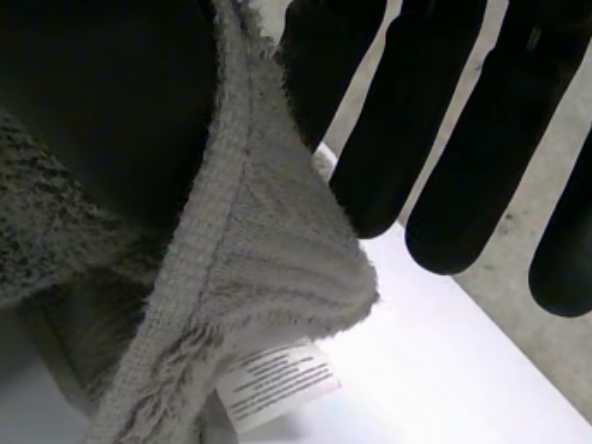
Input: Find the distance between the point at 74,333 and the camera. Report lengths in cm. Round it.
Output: 24 centimeters
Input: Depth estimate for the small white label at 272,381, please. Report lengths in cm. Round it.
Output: 29 centimeters
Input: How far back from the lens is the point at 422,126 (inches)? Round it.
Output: 5 inches
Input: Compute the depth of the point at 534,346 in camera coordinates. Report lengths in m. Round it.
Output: 0.59 meters
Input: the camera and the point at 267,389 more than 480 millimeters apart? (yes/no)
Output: No
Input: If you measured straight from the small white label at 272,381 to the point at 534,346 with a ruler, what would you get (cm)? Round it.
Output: 37 centimeters
